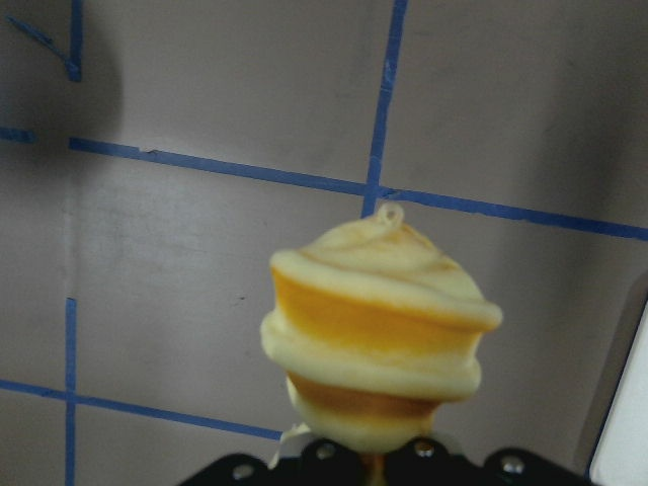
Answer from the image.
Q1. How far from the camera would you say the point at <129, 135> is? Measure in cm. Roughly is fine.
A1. Its depth is about 38 centimetres.

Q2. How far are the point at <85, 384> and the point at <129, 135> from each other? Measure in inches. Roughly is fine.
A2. The distance is about 9 inches.

